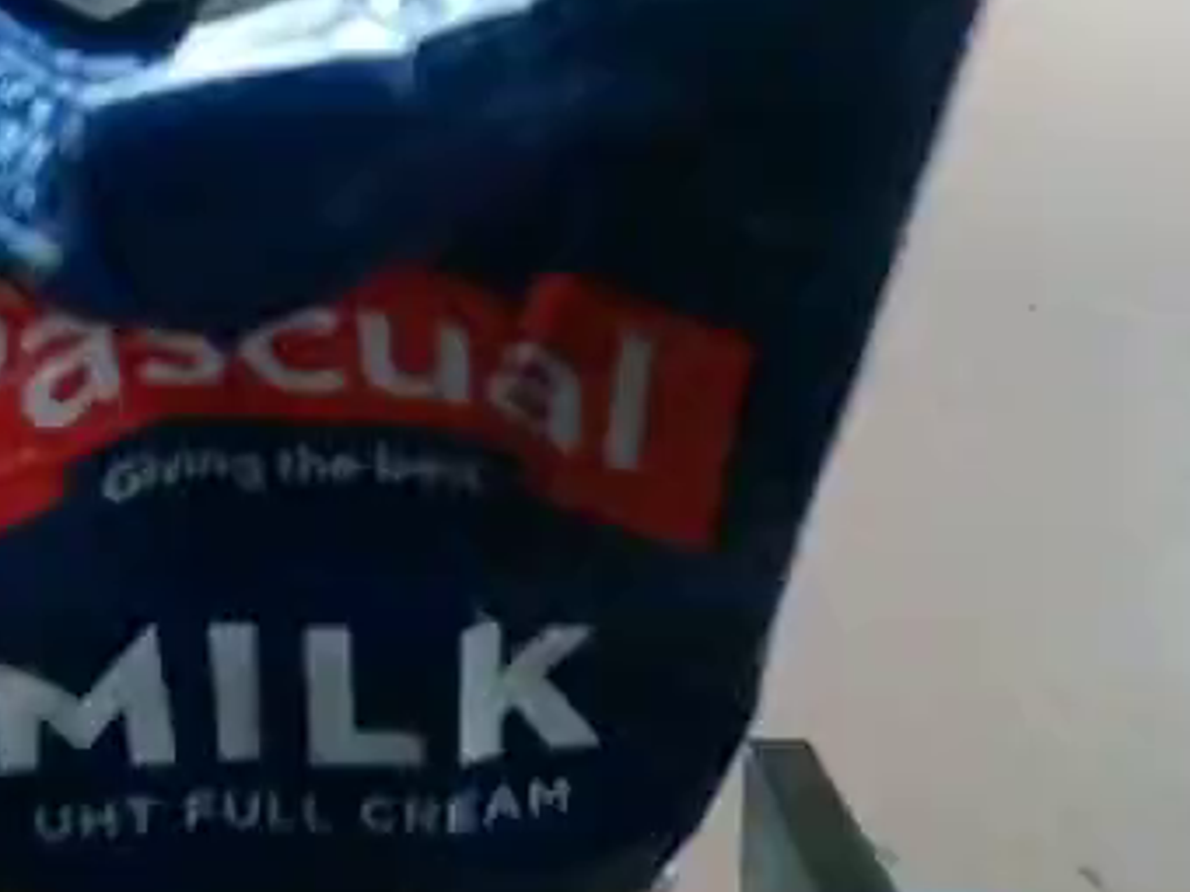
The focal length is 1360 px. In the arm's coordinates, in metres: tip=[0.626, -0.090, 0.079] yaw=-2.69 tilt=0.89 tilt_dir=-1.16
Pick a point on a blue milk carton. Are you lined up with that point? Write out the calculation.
Blue milk carton: pixel (327, 383)
Where the gripper would land if it went straight down: (357, 752)
Gap right in the image ≈ -0.001 m
Gap up in the image ≈ -0.018 m (measured in the arm's xy plane; from this camera angle, the point appears above the landing spot)
Image right, in the arm's axes = (cos(yaw), sin(yaw)) = (cos(-2.69), sin(-2.69)) = (-0.900, -0.436)
Image up, in the arm's axes = (-sin(yaw), cos(yaw)) = (0.436, -0.900)
Move = gap right · image right + gap up · image up = -0.001 · (-0.900, -0.436) + (-0.018) · (0.436, -0.900) = (-0.007, 0.017) m
New position = tip + move = (0.626, -0.090) + (-0.007, 0.017) = (0.619, -0.073) m
Distance to move = √((-0.007)² + 0.017²) = 0.018 m
Lined up (within 0.02 m)? 0.018 < 0.02, so yes
